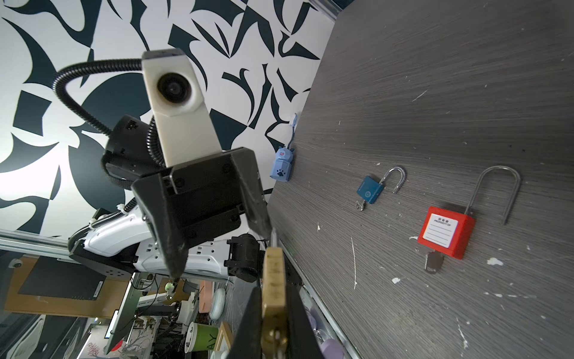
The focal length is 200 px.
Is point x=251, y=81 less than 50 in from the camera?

yep

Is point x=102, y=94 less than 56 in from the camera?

yep

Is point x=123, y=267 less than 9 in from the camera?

nope

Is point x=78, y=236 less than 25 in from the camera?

yep

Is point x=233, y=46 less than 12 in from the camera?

nope

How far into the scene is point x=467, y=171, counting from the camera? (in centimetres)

I'd estimate 24 cm.

